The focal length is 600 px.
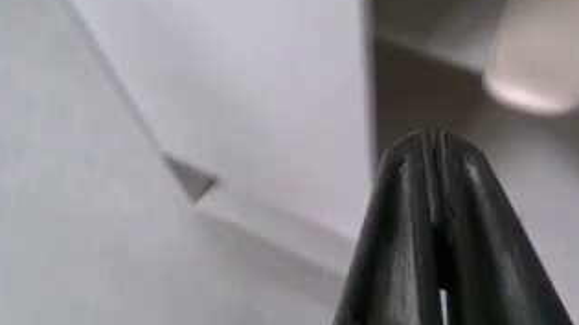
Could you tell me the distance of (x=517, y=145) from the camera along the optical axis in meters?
0.684

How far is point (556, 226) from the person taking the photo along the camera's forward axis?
2.070 ft

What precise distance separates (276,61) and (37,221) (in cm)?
60.6

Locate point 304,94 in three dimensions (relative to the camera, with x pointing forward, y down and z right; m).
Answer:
(0.492, -0.055, 0.014)

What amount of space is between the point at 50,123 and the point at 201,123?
475mm

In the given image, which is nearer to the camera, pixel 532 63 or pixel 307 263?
pixel 532 63

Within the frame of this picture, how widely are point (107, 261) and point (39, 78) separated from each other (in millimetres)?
361

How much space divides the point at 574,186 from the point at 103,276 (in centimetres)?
63.3

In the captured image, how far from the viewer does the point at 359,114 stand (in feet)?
1.554

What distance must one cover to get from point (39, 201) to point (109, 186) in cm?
10.3

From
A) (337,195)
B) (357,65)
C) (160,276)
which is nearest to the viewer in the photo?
(357,65)

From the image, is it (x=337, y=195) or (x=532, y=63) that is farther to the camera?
(x=337, y=195)

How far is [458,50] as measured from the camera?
45.9cm

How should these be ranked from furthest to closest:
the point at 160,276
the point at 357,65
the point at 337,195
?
the point at 160,276 → the point at 337,195 → the point at 357,65

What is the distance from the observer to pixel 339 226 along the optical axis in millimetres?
692

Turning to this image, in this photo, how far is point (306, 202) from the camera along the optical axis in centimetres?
67.1

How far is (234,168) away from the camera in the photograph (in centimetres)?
69.0

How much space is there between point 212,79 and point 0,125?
617mm

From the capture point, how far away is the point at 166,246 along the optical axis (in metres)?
0.881

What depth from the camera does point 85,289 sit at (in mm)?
876

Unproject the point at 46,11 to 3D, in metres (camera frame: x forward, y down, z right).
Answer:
(1.130, -0.258, -0.407)

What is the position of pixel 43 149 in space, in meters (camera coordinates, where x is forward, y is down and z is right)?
(0.997, -0.019, -0.368)
